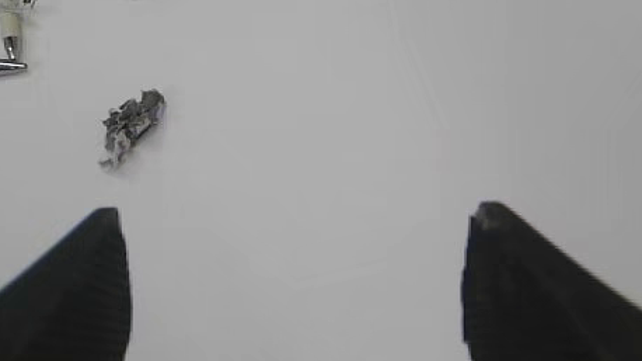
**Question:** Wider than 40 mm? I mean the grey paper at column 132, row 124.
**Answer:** no

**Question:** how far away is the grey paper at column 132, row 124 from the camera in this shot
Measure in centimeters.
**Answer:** about 38.5 cm

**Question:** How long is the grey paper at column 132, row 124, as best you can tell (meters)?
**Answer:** about 0.047 m

